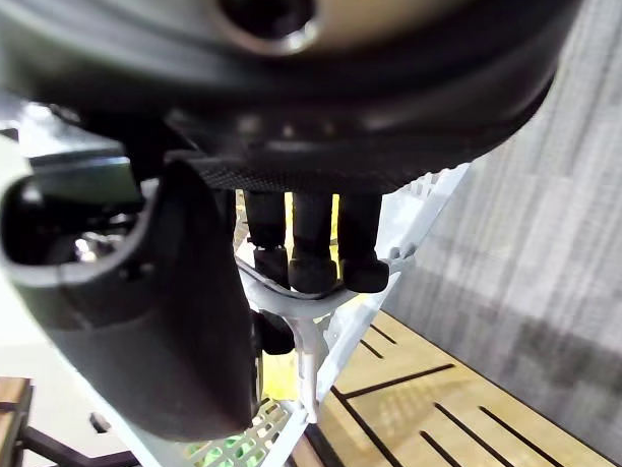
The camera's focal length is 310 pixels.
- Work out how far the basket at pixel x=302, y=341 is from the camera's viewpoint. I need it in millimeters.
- I'd say 134 mm.
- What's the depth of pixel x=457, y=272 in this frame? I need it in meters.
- It's 0.937 m away.
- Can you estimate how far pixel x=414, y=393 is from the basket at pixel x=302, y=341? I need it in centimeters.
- Somewhere around 53.6 cm.
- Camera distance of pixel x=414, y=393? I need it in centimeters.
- Pixel x=414, y=393 sits about 56.4 cm away.
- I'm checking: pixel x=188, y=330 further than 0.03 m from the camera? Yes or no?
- Yes.
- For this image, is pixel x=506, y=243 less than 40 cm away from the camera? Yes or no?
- No.
